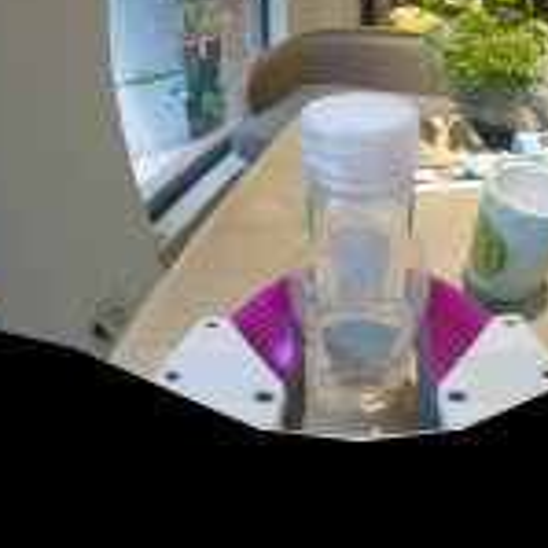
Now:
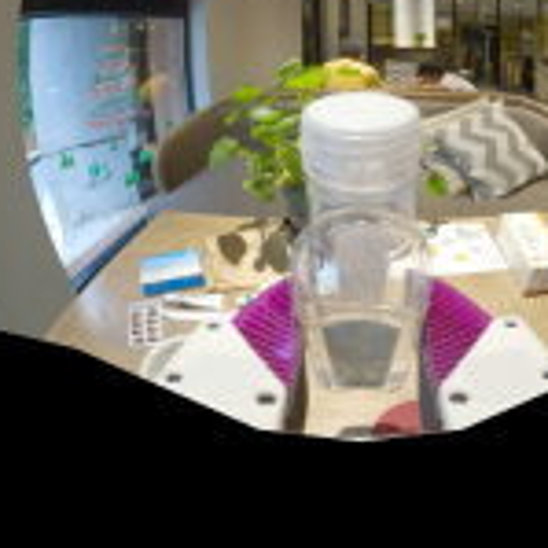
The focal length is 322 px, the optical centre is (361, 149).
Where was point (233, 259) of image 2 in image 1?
[429, 138]
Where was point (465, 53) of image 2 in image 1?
hidden
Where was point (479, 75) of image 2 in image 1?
hidden
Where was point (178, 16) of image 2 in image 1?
out of view
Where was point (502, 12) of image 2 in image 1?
out of view
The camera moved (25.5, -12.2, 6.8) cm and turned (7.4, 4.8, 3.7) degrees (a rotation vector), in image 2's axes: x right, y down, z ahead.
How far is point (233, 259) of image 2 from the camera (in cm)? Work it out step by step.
In image 1: (429, 138)
Lens distortion: too large to triangulate
Estimated depth ~ 43.3 cm
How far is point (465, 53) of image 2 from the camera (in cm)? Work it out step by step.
In image 1: hidden, so can't triangulate
Estimated depth ~ 567.2 cm
